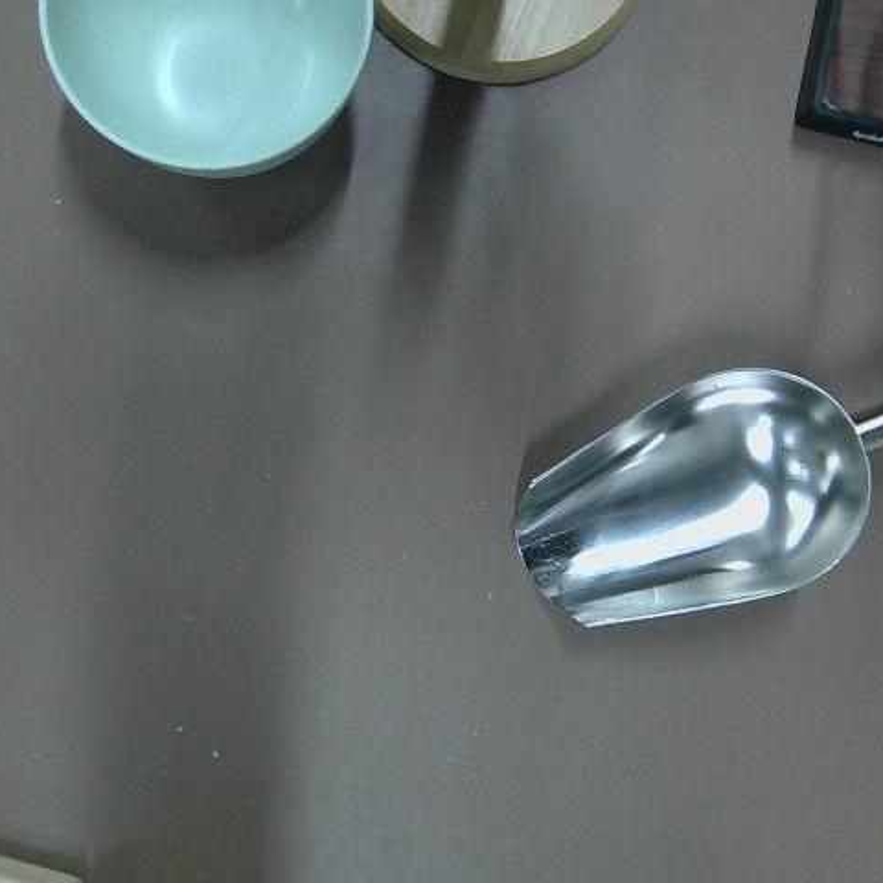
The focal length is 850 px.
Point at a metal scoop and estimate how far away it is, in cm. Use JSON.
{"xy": [696, 497], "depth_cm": 36.9}
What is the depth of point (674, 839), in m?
0.389
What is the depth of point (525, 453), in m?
0.395
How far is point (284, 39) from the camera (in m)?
0.391
